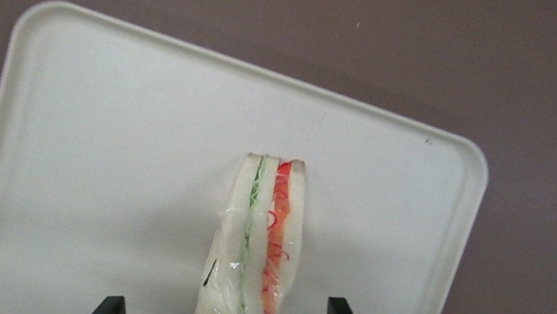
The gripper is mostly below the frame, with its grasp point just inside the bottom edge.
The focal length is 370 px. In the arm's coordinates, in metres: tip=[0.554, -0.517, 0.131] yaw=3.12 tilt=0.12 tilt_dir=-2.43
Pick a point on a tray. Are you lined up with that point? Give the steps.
Tray: pixel (93, 144)
Where the gripper would land: (226, 255)
Gap right in the picture ≈ -0.098 m
Gap up in the picture ≈ 0.076 m
Picture right, in the arm's axes = (cos(yaw), sin(yaw)) = (cos(3.12), sin(3.12)) = (-1.000, 0.022)
Picture up, in the arm's axes = (-sin(yaw), cos(yaw)) = (-0.022, -1.000)
Move = gap right × picture right + gap up × picture up = -0.098 × (-1.000, 0.022) + 0.076 × (-0.022, -1.000) = (0.096, -0.078) m
Target = tip + move = (0.554, -0.517) + (0.096, -0.078) = (0.650, -0.595) m
Length of the move = √(0.096² + (-0.078)²) = 0.124 m
Lined up (within 0.02 m)? 0.124 ≥ 0.02, so no
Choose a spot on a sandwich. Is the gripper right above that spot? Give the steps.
Sandwich: pixel (259, 249)
Where the gripper would land: (226, 255)
Gap right in the picture ≈ 0.022 m
Gap up in the picture ≈ 0.003 m
Picture right, in the arm's axes = (cos(yaw), sin(yaw)) = (cos(3.12), sin(3.12)) = (-1.000, 0.022)
Picture up, in the arm's axes = (-sin(yaw), cos(yaw)) = (-0.022, -1.000)
Move = gap right × picture right + gap up × picture up = 0.022 × (-1.000, 0.022) + 0.003 × (-0.022, -1.000) = (-0.022, -0.003) m
Target = tip + move = (0.554, -0.517) + (-0.022, -0.003) = (0.532, -0.520) m
Length of the move = √((-0.022)² + (-0.003)²) = 0.022 m
Lined up (within 0.02 m)? 0.022 ≥ 0.02, so no
